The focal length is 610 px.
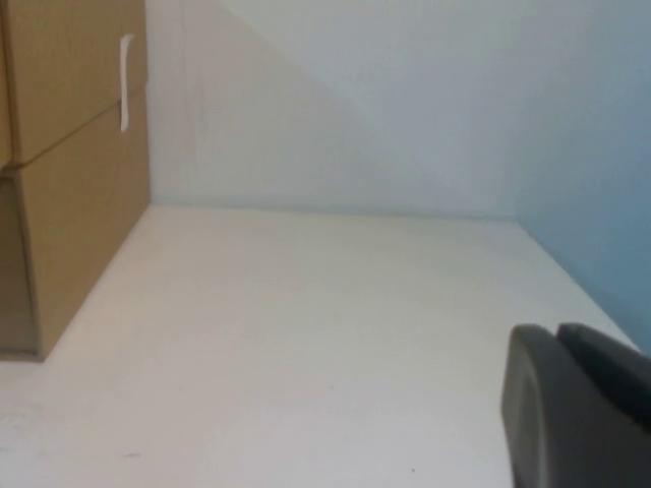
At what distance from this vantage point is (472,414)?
1.380ft

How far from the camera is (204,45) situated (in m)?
0.702

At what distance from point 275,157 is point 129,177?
181 millimetres

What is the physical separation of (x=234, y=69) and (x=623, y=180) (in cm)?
49.2

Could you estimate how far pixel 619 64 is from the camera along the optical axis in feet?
2.341

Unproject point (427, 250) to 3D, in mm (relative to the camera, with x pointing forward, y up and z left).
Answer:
(694, 0, -125)

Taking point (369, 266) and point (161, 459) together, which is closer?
point (161, 459)

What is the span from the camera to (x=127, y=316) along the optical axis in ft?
1.718

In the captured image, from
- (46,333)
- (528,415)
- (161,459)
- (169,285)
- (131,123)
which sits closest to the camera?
(528,415)

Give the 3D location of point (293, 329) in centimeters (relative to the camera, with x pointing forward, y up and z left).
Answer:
(51.5, -6.6, 2.0)

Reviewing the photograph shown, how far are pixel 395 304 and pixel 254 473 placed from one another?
9.73 inches

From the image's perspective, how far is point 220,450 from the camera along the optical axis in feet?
1.234

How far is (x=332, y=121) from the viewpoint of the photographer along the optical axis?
0.742 m

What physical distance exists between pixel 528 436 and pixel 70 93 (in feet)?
1.515

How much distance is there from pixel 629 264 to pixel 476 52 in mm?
345

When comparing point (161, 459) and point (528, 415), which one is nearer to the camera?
point (528, 415)

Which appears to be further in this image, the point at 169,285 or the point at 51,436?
the point at 169,285

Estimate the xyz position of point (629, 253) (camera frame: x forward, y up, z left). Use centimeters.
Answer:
(79.9, -0.3, -40.2)

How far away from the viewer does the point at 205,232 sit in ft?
2.334

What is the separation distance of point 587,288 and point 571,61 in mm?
304

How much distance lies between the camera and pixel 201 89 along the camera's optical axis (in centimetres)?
72.3

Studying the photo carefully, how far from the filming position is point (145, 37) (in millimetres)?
691

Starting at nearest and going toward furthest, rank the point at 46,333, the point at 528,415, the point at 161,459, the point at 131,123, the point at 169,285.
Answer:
the point at 528,415 < the point at 161,459 < the point at 46,333 < the point at 169,285 < the point at 131,123
